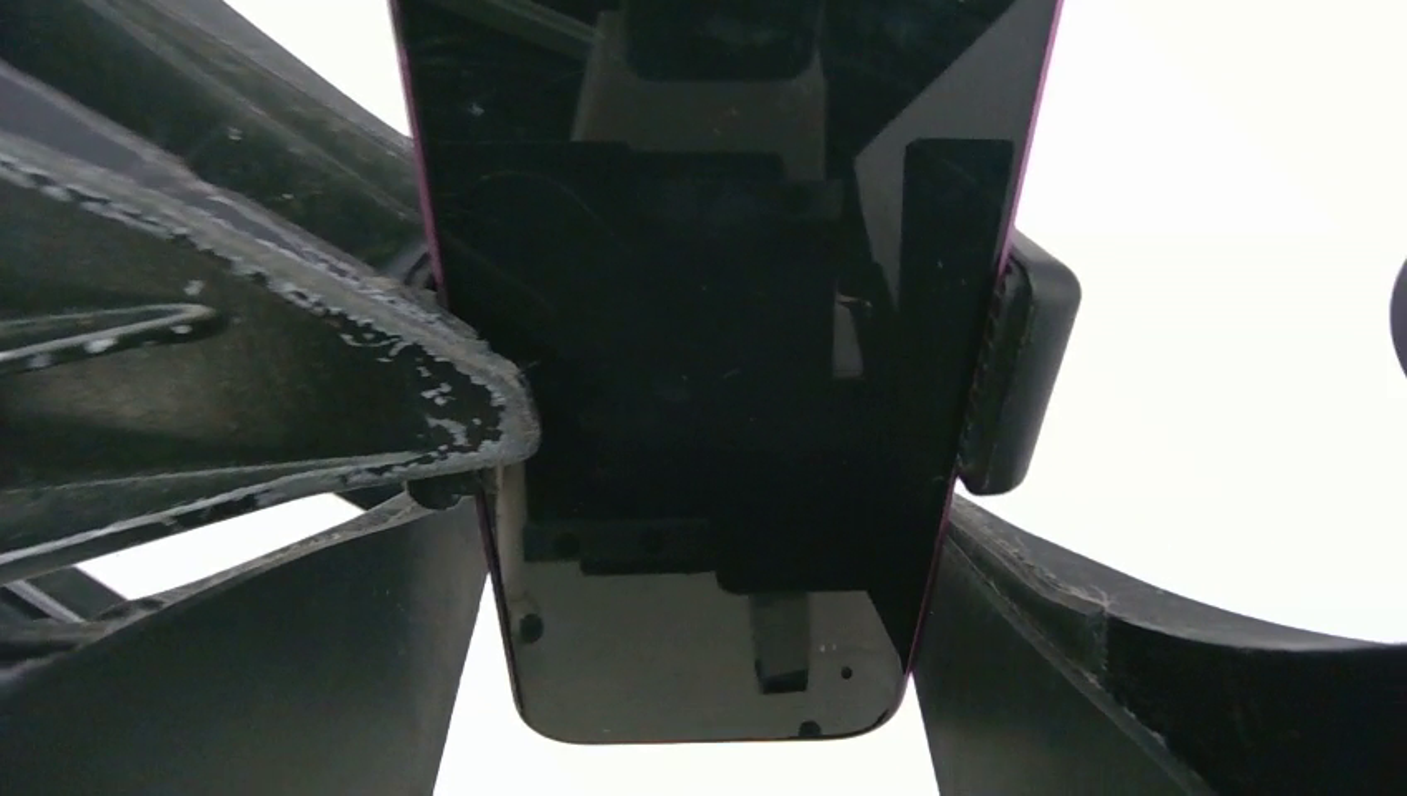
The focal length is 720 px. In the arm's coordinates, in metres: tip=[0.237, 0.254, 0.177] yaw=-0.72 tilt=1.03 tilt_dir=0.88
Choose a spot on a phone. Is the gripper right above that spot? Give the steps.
Phone: at (725, 166)
Where the gripper would land: (685, 482)
Gap right in the image ~ 0.010 m
Gap up in the image ~ 0.031 m
Image right, in the arm's axes = (cos(yaw), sin(yaw)) = (cos(-0.72), sin(-0.72)) = (0.752, -0.659)
Image up, in the arm's axes = (-sin(yaw), cos(yaw)) = (0.659, 0.752)
Move = gap right * image right + gap up * image up = 0.010 * (0.752, -0.659) + 0.031 * (0.659, 0.752) = (0.028, 0.017) m
New position = tip + move = (0.237, 0.254) + (0.028, 0.017) = (0.265, 0.271) m
Length of the move = sqrt(0.028**2 + 0.017**2) = 0.033 m
Lined up (within 0.02 m)? 0.033 >= 0.02, so no
